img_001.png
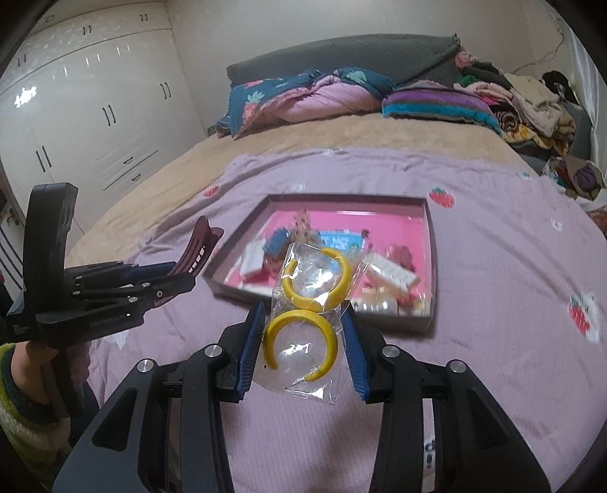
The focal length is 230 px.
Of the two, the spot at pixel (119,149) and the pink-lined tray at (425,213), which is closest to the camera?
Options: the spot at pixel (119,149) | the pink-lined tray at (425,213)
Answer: the pink-lined tray at (425,213)
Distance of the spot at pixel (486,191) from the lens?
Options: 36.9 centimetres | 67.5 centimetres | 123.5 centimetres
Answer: 36.9 centimetres
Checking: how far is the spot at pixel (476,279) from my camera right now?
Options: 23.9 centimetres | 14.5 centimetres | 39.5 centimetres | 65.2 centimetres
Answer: 23.9 centimetres
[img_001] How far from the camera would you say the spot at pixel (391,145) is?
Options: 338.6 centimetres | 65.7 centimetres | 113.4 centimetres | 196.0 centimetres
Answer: 65.7 centimetres
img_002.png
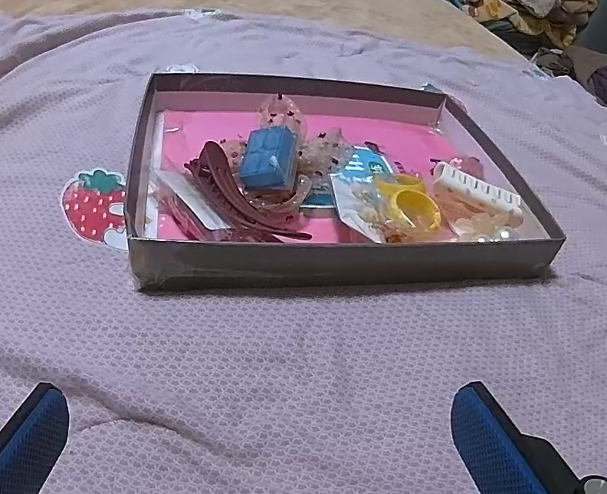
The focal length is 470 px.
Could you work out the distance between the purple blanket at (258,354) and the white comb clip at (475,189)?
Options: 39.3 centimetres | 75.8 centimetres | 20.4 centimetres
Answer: 20.4 centimetres
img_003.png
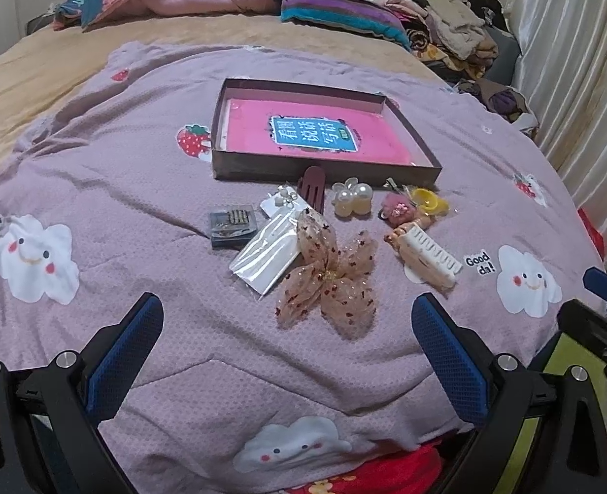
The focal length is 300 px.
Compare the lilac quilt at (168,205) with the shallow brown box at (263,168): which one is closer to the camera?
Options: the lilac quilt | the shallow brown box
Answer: the lilac quilt
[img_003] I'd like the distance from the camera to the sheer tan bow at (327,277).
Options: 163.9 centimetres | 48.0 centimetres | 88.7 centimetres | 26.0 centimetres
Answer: 26.0 centimetres
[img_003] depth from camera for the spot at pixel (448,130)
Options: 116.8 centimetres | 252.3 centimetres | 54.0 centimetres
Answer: 54.0 centimetres
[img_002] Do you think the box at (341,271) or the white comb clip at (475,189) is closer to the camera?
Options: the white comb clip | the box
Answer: the box
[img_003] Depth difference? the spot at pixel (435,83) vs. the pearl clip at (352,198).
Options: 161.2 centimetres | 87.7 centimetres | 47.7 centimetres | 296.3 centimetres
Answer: 47.7 centimetres
